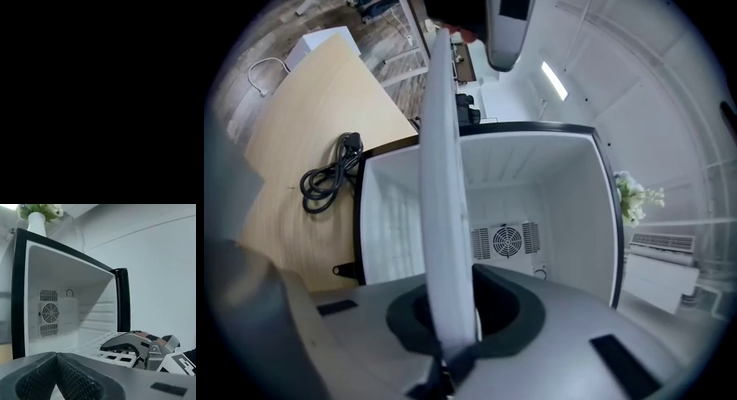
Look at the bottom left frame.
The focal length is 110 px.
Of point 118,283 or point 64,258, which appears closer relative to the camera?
point 64,258

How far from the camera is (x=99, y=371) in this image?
0.078 meters

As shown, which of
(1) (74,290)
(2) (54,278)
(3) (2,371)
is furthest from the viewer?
(1) (74,290)

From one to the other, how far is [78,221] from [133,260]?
5.000ft

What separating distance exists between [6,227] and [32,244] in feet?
10.029

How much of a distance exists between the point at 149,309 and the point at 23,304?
1.615 m

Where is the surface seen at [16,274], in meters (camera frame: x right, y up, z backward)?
(-0.126, 0.046, -0.136)

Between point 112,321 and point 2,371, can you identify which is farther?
point 112,321

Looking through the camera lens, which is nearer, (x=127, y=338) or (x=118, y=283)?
(x=127, y=338)

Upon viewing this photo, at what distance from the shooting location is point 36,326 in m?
0.358

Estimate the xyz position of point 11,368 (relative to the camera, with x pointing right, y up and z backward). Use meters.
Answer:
(-0.060, -0.053, -0.057)

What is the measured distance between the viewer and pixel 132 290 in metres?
1.646

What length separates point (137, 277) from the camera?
1.616m

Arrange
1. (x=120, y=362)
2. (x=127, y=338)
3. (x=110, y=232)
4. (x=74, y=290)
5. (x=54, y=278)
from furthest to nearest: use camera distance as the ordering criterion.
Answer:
(x=110, y=232) > (x=74, y=290) > (x=54, y=278) > (x=127, y=338) > (x=120, y=362)

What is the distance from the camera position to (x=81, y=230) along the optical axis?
2.064 metres

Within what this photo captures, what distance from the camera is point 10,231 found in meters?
1.640

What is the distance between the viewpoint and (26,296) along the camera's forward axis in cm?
15.1

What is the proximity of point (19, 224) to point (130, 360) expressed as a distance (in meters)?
3.176

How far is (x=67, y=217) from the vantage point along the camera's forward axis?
2117 mm

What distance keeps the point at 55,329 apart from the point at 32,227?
1.449 ft

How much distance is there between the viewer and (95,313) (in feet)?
1.666

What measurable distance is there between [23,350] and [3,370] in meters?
0.109

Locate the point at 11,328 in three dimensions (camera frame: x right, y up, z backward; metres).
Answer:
(-0.129, -0.043, -0.126)
